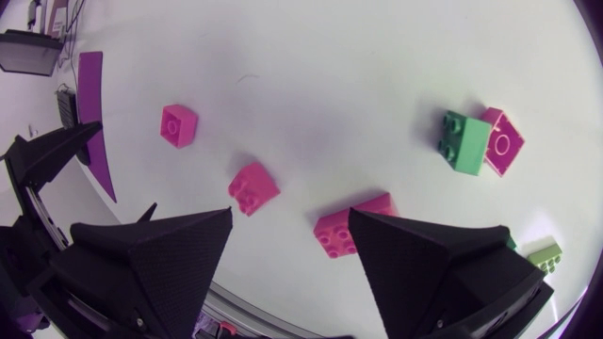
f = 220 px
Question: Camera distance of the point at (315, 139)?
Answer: 153 millimeters

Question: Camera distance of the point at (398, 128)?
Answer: 129 millimeters

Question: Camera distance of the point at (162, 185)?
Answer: 251 millimeters

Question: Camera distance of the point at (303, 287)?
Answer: 216 millimeters

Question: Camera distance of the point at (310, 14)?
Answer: 122 millimeters

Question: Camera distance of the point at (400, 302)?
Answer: 62 millimeters

